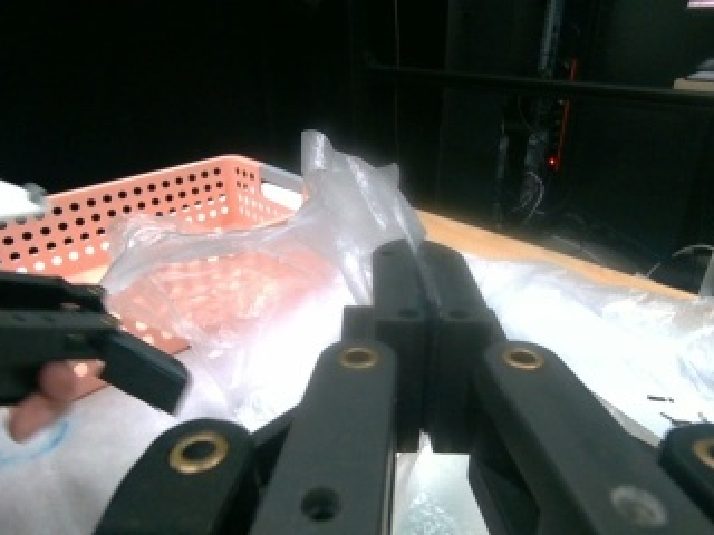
measured depth of the spot at pixel (583, 331): 34.8 cm
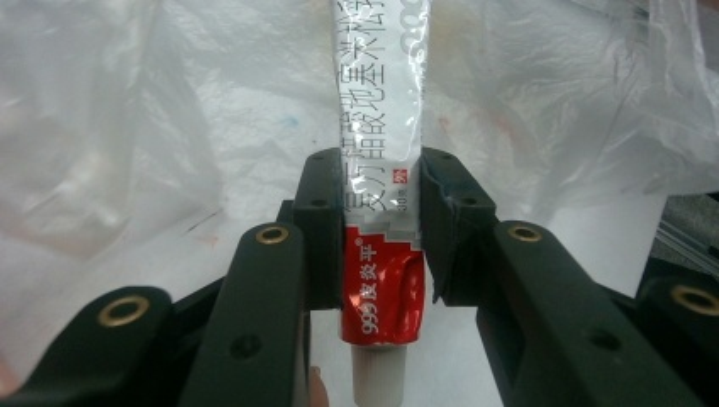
measured depth of the spot at pixel (523, 389): 6.2 cm
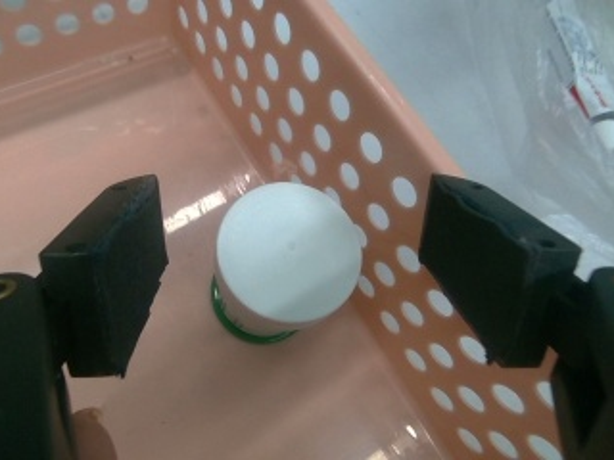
measured depth of the spot at pixel (369, 307): 15.6 cm
